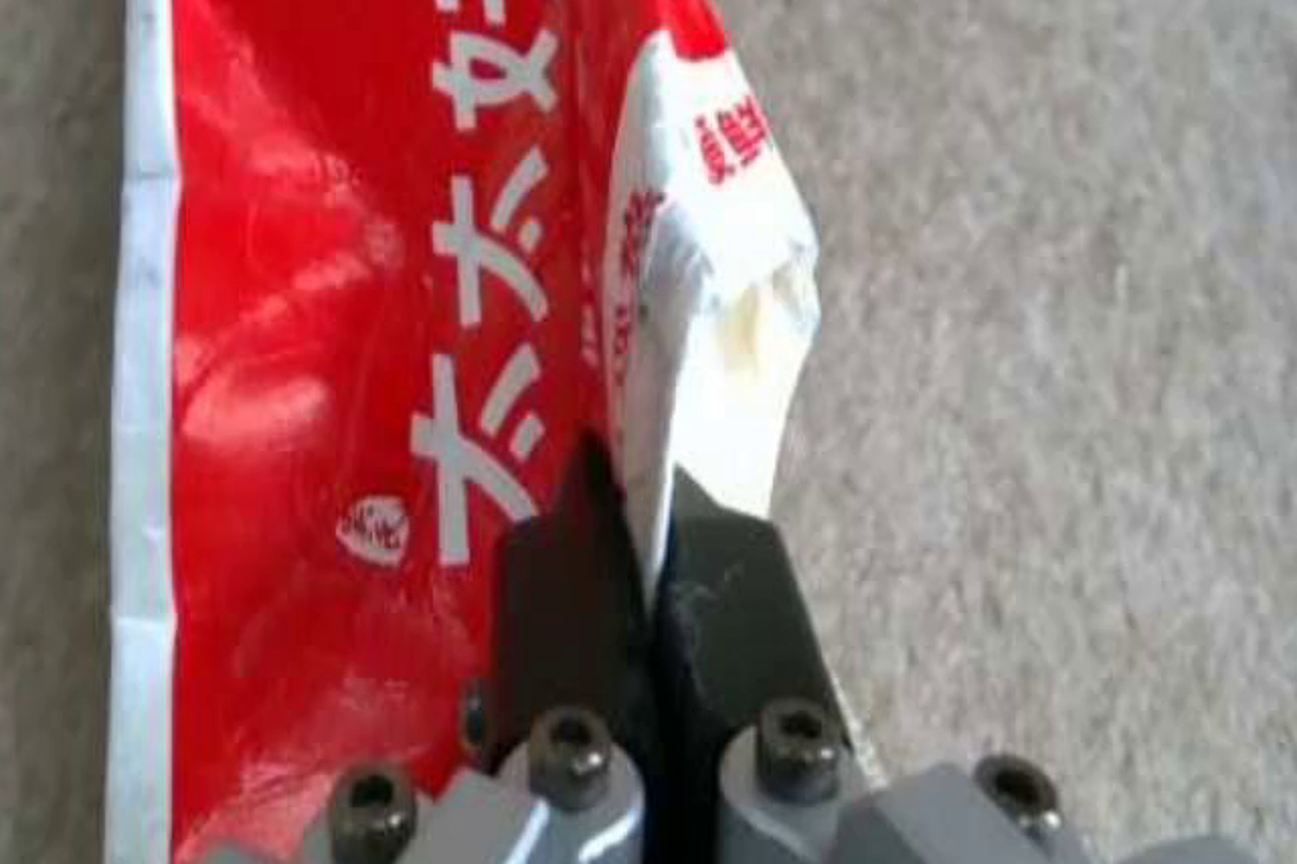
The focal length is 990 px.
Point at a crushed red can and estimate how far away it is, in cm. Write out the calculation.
Pixel: (466, 213)
Edges: (117, 364), (792, 387)
Apparent span = √((792 − 117)² + (387 − 364)²) = 675 px
Actual span ≈ 8.9 cm
Depth = focal length × actual span ÷ apparent span = 990 × 8.9 ÷ 675 = 13.1 cm
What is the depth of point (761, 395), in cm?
13.1
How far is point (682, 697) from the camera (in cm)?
10.2
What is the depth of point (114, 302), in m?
0.136
